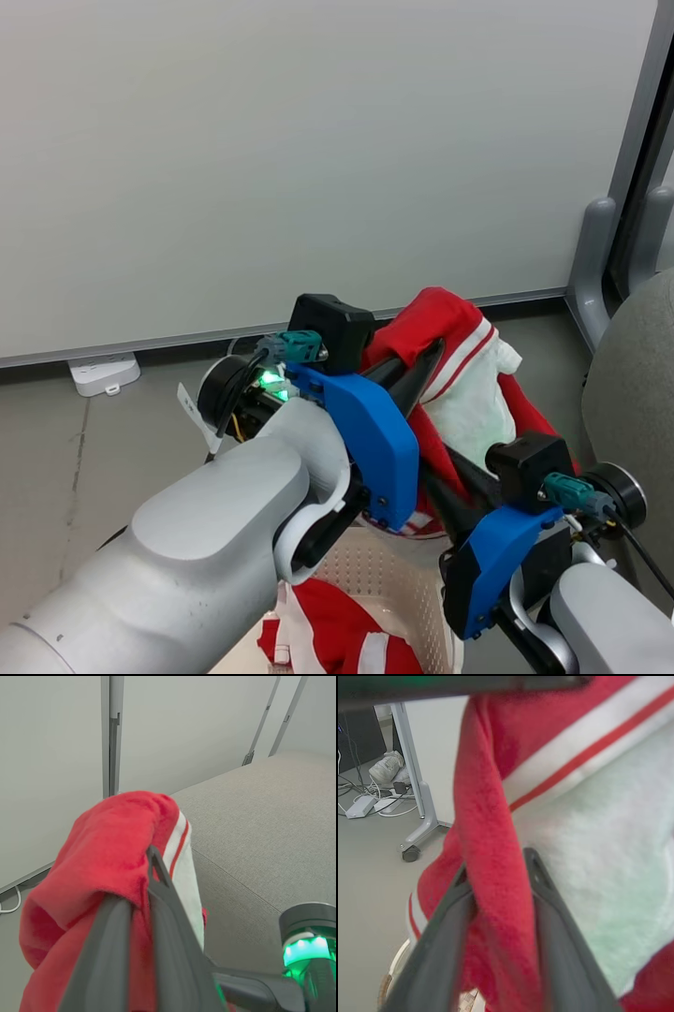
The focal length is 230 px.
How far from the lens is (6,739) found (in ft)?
1.43

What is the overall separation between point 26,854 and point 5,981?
326 mm

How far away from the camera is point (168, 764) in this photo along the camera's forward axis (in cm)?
91.5

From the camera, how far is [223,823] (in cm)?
51.8

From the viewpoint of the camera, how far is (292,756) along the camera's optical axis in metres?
1.00

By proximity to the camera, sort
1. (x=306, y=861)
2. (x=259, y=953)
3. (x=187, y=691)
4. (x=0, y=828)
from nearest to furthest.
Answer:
(x=259, y=953)
(x=306, y=861)
(x=0, y=828)
(x=187, y=691)

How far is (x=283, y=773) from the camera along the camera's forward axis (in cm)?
78.2

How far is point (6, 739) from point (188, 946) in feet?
1.85

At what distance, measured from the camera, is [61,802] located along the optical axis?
2.045 ft

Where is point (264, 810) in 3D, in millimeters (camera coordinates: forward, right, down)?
(571, 231, -82)

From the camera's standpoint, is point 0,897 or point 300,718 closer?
point 0,897

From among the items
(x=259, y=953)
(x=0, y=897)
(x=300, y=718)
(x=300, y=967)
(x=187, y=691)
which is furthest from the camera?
(x=300, y=718)

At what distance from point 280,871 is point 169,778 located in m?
0.66

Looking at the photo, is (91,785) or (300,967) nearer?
(300,967)

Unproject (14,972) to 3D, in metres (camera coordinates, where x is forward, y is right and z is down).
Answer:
(0.534, -0.384, 0.324)

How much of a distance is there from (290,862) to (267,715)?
4.022 feet

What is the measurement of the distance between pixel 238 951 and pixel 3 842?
60.2 centimetres

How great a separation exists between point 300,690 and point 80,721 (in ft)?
3.88

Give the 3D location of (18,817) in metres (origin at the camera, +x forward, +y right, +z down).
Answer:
(0.545, -0.381, -0.069)

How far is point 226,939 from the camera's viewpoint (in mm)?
461

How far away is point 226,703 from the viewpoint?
0.98 meters

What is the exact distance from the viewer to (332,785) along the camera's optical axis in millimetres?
758

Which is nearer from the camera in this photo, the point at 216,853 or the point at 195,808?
the point at 216,853
